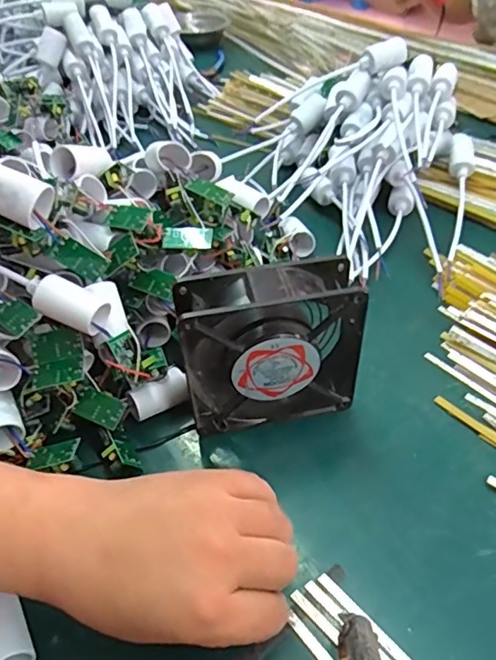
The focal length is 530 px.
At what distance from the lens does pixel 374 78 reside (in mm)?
603

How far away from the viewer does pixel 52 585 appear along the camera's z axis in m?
0.24

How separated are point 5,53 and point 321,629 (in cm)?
83.3

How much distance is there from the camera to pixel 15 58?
76.8 centimetres

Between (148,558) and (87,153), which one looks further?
(87,153)

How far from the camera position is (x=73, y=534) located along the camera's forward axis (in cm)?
25.0

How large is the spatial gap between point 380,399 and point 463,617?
15.9 centimetres

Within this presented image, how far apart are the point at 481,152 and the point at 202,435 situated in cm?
48.4

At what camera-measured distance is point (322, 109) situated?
2.084 ft

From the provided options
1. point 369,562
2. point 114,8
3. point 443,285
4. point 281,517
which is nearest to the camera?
point 281,517

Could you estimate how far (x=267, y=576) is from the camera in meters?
0.26

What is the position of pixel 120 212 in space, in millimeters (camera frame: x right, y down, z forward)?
(-95, -88, 400)

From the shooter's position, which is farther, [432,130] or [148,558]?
[432,130]

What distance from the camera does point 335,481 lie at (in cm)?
35.3

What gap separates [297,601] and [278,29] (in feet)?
3.51

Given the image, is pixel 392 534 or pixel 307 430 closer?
pixel 392 534

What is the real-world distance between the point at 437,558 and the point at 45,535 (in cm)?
22.5

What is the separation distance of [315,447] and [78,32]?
25.43 inches

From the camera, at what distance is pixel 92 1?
754 millimetres

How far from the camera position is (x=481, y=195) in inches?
22.58

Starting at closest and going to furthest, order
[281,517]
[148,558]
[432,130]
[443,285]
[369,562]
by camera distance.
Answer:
[148,558] → [281,517] → [369,562] → [443,285] → [432,130]

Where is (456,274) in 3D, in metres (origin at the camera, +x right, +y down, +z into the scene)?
(0.197, -0.053, 0.490)

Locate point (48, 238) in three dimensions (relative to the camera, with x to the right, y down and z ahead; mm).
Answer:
(-134, -61, 362)
